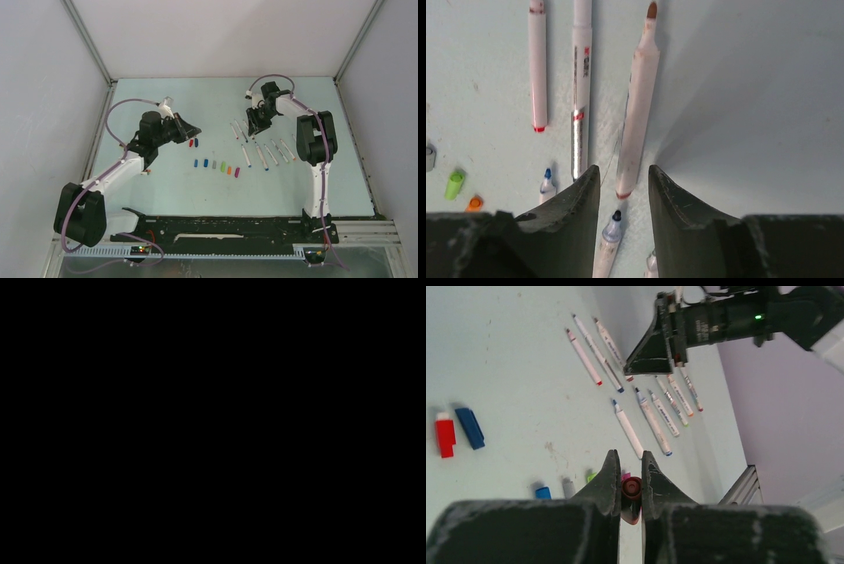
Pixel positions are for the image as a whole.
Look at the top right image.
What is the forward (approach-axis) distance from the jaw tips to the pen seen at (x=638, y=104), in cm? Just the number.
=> 1.3
